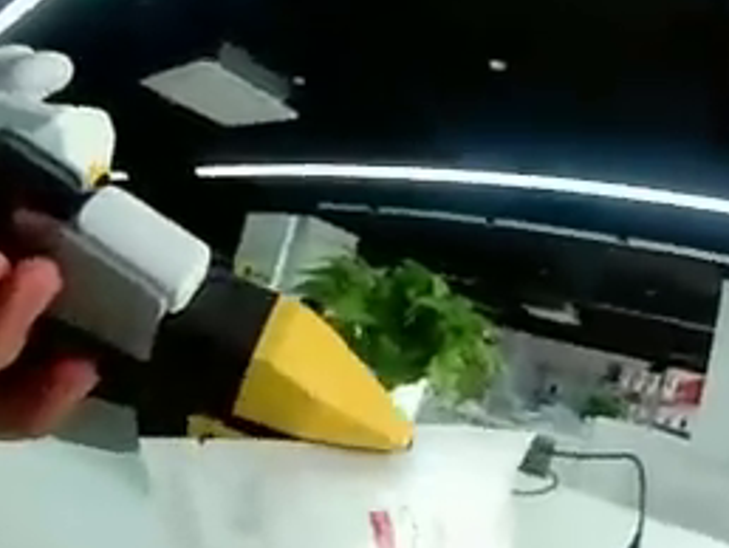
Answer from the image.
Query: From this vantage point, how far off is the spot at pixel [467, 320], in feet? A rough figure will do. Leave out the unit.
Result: 3
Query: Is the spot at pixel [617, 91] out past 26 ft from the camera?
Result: No
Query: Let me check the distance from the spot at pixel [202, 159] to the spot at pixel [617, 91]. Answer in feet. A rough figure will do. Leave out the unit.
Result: 12
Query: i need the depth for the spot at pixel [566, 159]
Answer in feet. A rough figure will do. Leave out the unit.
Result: 13
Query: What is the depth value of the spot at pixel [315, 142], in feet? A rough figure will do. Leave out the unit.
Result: 16
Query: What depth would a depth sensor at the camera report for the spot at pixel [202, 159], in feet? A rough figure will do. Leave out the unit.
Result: 17
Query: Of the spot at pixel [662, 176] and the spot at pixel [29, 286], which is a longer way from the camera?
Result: spot at pixel [662, 176]
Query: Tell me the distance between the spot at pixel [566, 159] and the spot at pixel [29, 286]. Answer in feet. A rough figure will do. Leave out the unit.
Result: 14
